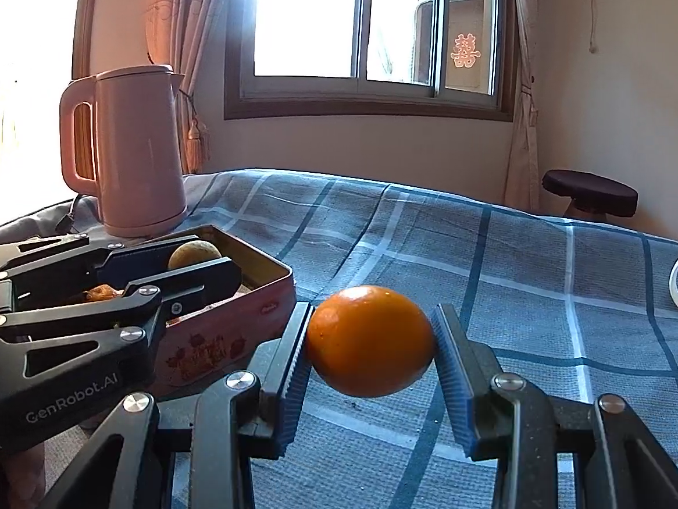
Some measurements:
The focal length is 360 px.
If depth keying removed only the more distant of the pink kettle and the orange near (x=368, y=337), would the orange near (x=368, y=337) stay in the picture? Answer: yes
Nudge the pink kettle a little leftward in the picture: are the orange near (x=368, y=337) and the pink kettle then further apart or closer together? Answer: further apart
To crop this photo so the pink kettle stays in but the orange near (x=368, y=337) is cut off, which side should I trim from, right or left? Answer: right
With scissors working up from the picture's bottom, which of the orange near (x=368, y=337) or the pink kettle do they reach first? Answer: the orange
